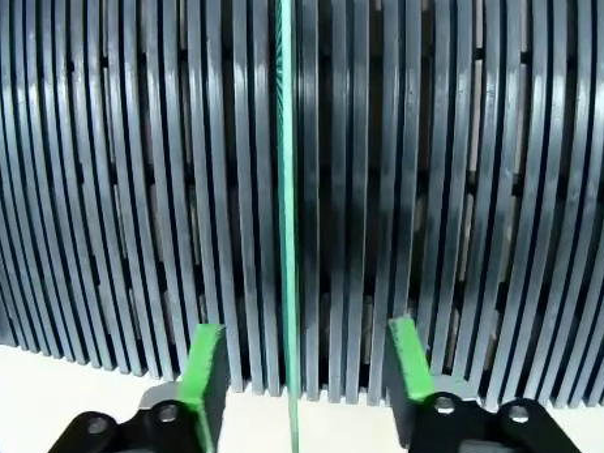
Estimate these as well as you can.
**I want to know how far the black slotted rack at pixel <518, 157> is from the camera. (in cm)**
around 14.4 cm

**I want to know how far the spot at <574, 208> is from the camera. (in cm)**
around 14.1 cm

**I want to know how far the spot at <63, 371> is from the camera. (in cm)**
around 23.2 cm

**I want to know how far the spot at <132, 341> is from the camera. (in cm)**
around 19.1 cm

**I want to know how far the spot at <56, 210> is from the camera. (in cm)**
around 18.0 cm

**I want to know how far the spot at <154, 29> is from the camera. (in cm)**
around 14.7 cm

